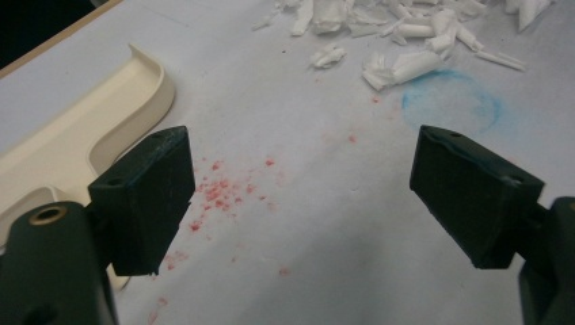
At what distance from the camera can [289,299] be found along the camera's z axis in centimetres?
11.8

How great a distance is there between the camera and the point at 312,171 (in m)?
0.149

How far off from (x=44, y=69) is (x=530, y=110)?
1.349 feet

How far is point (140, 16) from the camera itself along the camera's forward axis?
12.48 inches

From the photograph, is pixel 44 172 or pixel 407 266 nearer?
pixel 407 266

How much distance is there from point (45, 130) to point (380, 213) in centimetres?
25.9

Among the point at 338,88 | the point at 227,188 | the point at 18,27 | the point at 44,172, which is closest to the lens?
the point at 227,188

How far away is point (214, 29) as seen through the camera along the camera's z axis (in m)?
0.259

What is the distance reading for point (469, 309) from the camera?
10.1 centimetres

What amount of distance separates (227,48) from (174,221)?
0.611 feet

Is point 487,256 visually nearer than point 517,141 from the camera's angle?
Yes

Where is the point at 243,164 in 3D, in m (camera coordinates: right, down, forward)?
(-0.024, 0.001, 0.163)

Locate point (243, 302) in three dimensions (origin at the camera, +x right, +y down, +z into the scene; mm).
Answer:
(-18, 59, 122)

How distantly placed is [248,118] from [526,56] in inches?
6.16

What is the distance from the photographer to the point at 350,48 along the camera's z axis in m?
0.195

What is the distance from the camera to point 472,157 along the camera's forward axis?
0.250ft

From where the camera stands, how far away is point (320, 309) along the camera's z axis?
113mm

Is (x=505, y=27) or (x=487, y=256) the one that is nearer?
(x=487, y=256)

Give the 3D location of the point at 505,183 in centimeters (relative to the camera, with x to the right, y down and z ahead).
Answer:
(5.0, 0.5, 6.7)

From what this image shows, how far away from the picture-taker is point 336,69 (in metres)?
0.187

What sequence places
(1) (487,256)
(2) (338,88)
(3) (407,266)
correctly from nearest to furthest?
(1) (487,256) < (3) (407,266) < (2) (338,88)

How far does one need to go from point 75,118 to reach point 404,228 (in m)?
0.252
